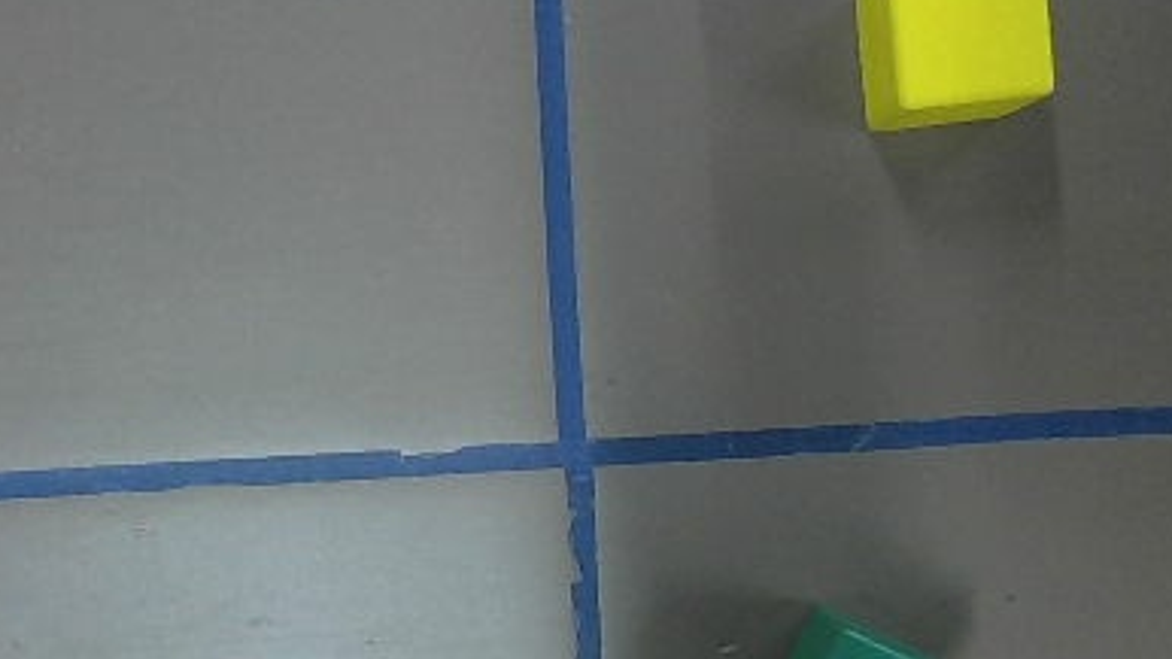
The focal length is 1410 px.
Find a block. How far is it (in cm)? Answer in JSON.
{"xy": [951, 19], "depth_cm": 44.1}
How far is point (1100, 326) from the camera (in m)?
0.50
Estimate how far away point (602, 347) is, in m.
0.50
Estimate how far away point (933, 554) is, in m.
0.51
